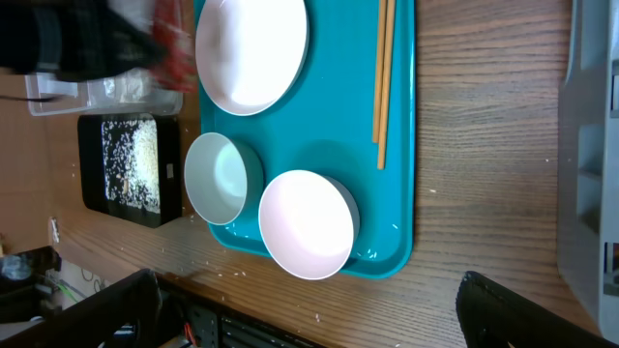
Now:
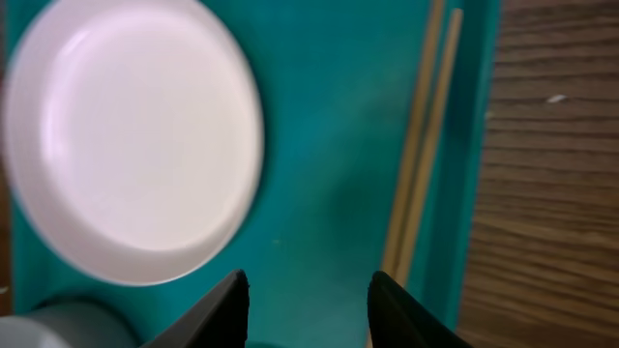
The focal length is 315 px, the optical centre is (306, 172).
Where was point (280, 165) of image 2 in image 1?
[322, 35]
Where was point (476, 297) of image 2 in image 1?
[433, 79]
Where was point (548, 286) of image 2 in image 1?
[473, 60]
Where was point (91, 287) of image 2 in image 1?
[236, 134]
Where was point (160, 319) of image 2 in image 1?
[269, 142]
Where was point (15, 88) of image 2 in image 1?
[200, 32]
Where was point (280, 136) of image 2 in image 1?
[320, 20]
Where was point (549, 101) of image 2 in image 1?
out of view
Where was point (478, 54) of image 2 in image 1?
out of view
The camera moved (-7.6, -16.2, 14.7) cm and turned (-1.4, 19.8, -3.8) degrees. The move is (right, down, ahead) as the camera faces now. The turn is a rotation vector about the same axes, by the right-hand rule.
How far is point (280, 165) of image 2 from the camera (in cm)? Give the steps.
Same point in image 1: (322, 35)
Lens distortion: small
Corrected for the turn = (322, 35) rotated by (1.4, -19.8, 3.8) degrees = (220, 18)
Disparity in y = 18 - 165 = -147 px
Pixels from centre = 18 - 172 = -154 px
Depth = (focal length * move down - pixels from centre * move ahead) / disparity = (315 * (-16.2) - (-154) * 14.7) / (-147) = (-5103 - (-2263.8)) / (-147) = -2839.2 / (-147) = 19.3 cm
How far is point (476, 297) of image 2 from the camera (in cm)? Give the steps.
Same point in image 1: (433, 79)
Lens distortion: small
Corrected for the turn = (433, 79) rotated by (1.4, -19.8, 3.8) degrees = (324, 82)
Disparity in y = 82 - 297 = -215 px
Pixels from centre = 82 - 172 = -90 px
Depth = (focal length * move down - pixels from centre * move ahead) / disparity = (315 * (-16.2) - (-90) * 14.7) / (-215) = (-5103 - (-1323)) / (-215) = -3780 / (-215) = 17.6 cm
